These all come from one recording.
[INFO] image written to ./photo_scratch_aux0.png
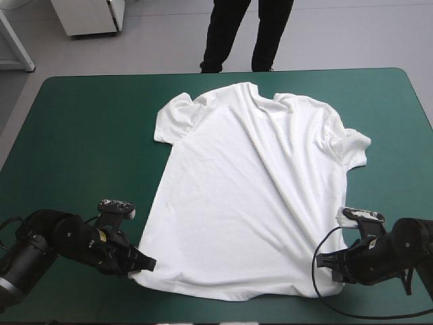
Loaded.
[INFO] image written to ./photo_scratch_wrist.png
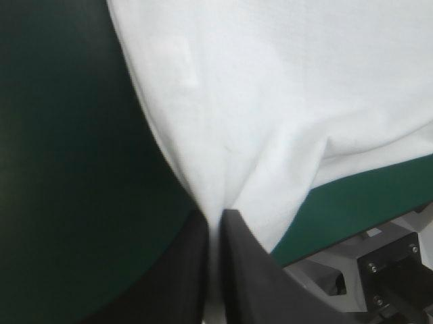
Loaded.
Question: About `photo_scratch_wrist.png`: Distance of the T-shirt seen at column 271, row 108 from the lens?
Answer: about 189 mm

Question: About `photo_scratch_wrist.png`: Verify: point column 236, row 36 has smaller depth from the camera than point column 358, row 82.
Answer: yes

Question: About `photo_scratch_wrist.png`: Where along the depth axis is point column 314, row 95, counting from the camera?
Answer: about 201 mm

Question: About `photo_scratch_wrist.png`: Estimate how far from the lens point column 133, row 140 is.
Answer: about 183 mm

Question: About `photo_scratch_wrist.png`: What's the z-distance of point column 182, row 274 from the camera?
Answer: about 76 mm

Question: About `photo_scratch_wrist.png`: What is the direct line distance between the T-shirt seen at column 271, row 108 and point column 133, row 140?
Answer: about 78 mm

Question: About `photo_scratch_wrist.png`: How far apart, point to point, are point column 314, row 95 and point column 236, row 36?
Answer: about 61 mm

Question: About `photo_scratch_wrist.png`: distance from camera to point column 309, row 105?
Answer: about 199 mm

